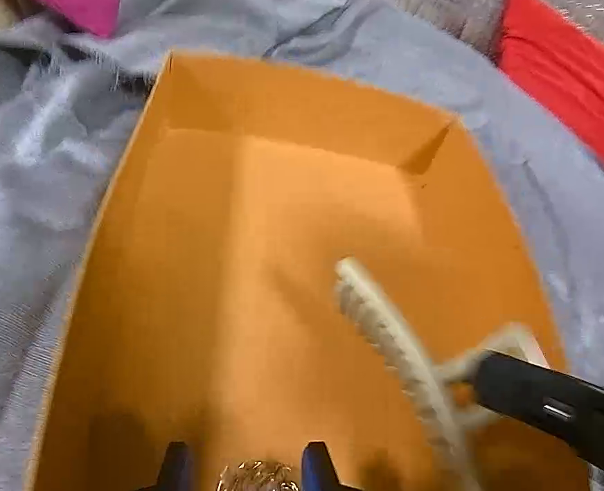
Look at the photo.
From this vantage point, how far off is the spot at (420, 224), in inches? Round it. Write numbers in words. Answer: eleven inches
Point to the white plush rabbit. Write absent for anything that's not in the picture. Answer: absent
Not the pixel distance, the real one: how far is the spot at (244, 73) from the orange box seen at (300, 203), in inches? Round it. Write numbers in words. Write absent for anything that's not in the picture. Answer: four inches
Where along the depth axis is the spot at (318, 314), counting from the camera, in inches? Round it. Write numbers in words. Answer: eight inches
